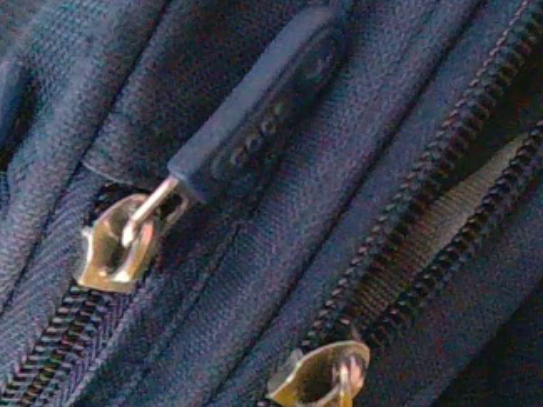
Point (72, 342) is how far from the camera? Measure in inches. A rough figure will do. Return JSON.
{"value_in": 4}
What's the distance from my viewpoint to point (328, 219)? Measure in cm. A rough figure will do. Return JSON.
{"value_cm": 8}
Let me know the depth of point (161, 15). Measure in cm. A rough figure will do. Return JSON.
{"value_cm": 9}
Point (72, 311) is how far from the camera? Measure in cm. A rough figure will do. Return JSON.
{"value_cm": 9}
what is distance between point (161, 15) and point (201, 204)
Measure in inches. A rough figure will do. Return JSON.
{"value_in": 1}
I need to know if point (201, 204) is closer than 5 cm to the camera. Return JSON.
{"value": false}
